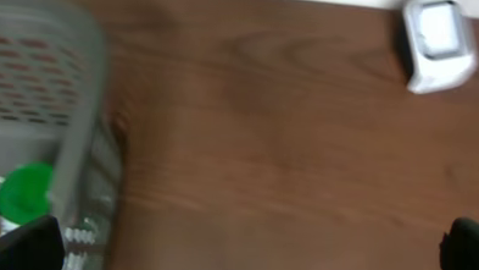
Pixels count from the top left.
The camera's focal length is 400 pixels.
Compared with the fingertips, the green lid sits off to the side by 240 mm to the left.
